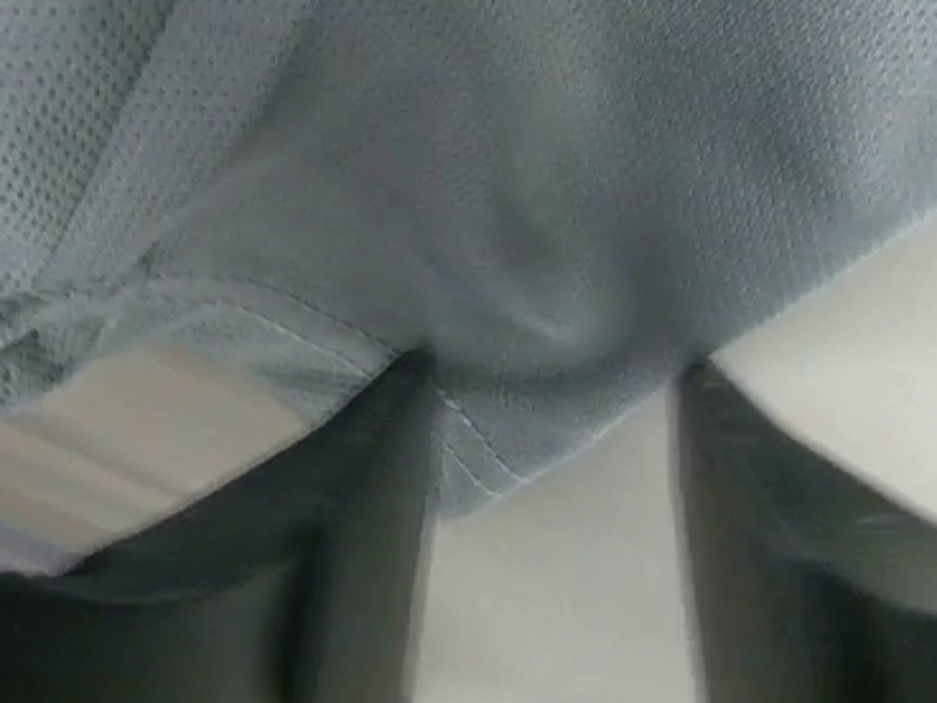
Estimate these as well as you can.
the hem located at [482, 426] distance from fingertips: 1.7 centimetres
